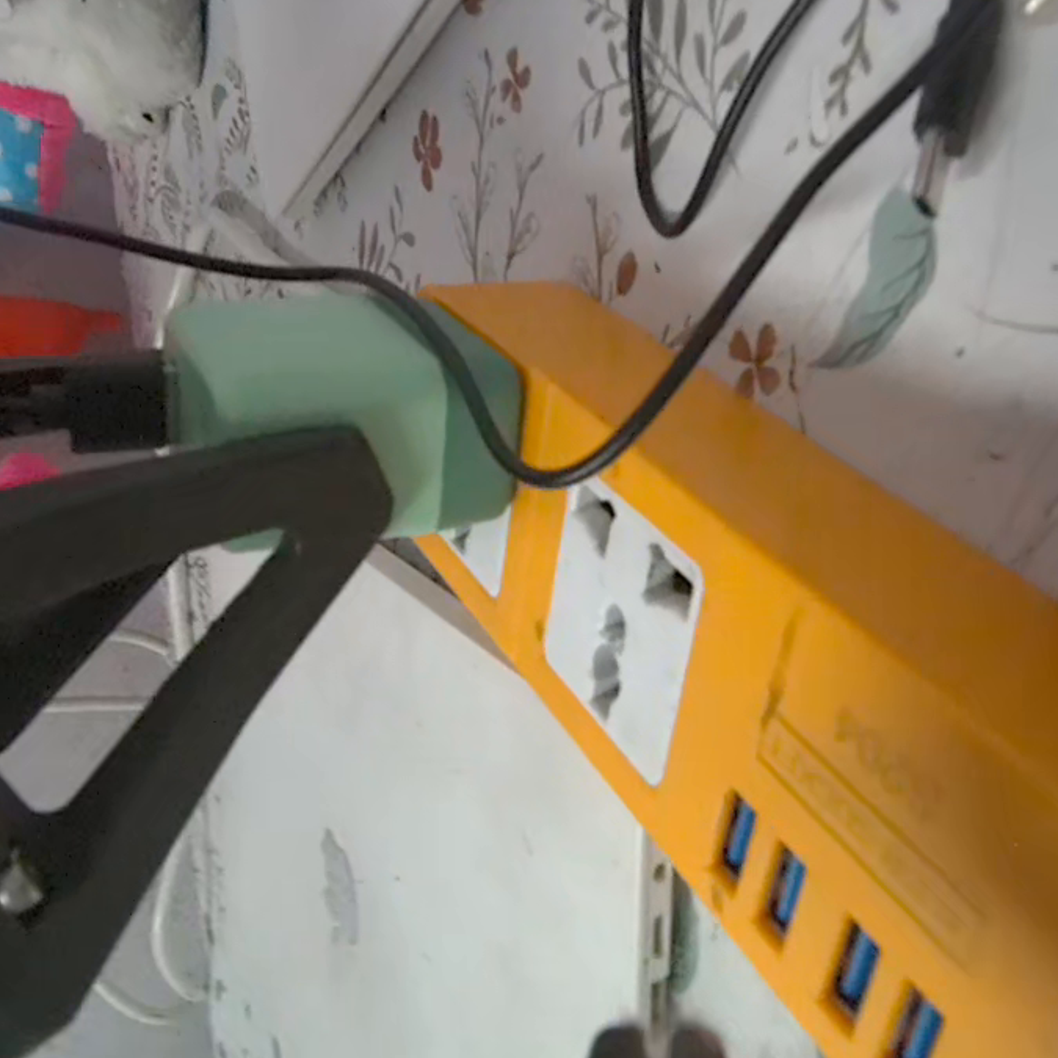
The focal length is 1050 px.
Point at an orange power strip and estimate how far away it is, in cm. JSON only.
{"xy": [895, 806], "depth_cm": 11.3}
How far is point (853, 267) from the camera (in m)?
0.151
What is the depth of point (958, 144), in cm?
13.1
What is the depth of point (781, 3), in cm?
15.8
